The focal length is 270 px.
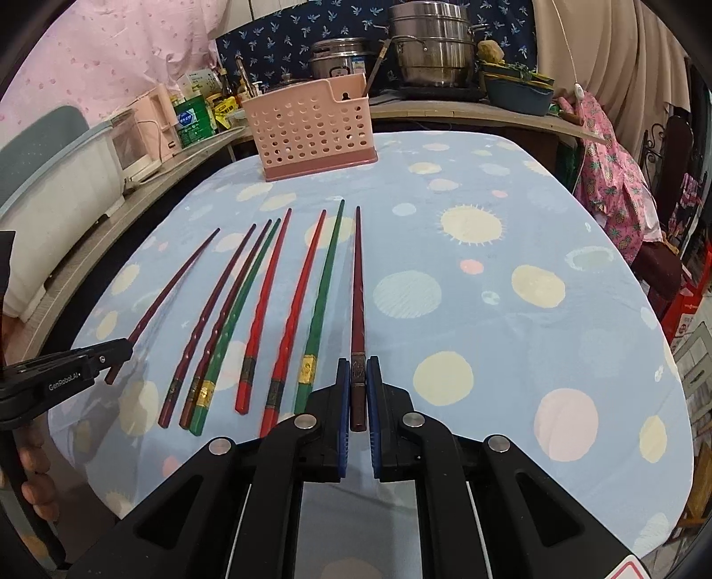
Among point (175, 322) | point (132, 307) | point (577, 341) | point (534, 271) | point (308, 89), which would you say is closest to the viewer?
point (577, 341)

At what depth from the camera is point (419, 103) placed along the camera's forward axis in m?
0.65

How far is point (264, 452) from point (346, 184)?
0.34 m

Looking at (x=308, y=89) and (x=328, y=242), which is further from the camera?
(x=308, y=89)

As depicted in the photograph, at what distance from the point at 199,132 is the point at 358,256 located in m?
0.83

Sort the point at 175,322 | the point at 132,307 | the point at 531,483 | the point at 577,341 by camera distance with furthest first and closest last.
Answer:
the point at 132,307
the point at 175,322
the point at 577,341
the point at 531,483

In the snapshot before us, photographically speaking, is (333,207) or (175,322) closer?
(175,322)

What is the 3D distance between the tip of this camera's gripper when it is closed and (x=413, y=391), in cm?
3.9

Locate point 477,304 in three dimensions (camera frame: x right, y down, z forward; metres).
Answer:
(0.083, 0.004, 0.180)

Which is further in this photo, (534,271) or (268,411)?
(534,271)

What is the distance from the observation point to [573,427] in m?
0.11

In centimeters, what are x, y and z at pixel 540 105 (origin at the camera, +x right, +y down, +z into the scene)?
(53.9, -57.2, 52.7)

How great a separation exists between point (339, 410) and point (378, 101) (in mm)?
935

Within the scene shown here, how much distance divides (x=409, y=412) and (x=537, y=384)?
10.5 centimetres

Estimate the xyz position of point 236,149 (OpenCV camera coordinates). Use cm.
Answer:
(-37.1, -46.0, 69.9)

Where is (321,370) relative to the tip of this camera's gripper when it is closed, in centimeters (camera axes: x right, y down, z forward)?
(-2.3, 0.8, 3.8)

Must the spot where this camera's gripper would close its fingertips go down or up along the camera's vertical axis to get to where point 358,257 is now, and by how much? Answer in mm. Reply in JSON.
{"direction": "up", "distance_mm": 71}

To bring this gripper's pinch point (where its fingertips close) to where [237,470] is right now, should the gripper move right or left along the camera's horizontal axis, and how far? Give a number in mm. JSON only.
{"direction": "left", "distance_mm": 33}

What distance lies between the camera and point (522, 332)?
6.23 inches

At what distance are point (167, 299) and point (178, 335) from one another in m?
0.06

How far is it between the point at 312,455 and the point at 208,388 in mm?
136

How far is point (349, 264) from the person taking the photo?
23.0cm

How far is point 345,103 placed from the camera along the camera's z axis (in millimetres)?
321

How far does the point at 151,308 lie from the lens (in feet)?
0.75

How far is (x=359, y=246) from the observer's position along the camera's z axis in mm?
241

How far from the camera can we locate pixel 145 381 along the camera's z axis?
0.18 metres

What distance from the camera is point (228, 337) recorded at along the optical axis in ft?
0.64
